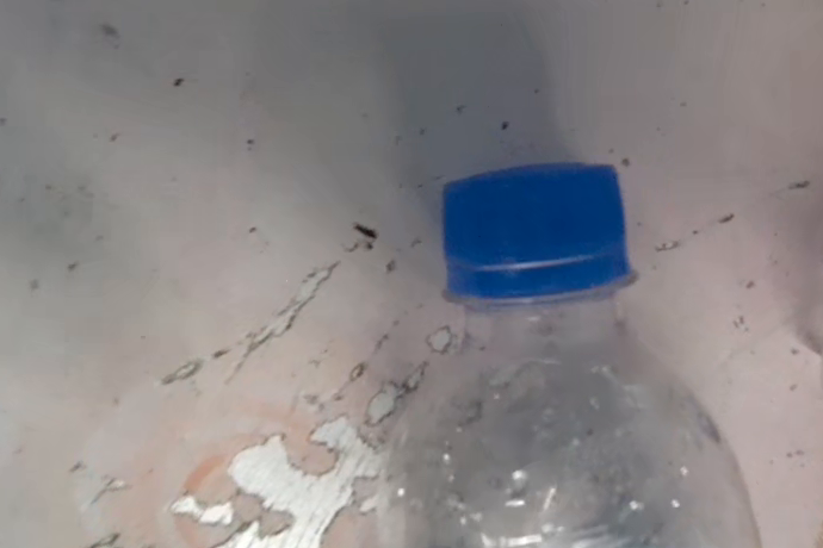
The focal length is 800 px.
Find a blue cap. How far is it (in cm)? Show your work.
Location: (536, 223)
Edges: (443, 241), (624, 223)
Size in pixels = √((624 − 443)² + (241 − 223)²) = 182 px
True size ≈ 2.9 cm
Depth = focal length × true size ÷ size in pixels = 800 × 2.9 ÷ 182 = 12.7 cm
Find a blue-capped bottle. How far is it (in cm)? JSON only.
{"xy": [568, 521], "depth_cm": 11.8}
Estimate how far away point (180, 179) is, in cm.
14.4
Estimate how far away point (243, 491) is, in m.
0.153
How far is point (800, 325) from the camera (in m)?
0.172
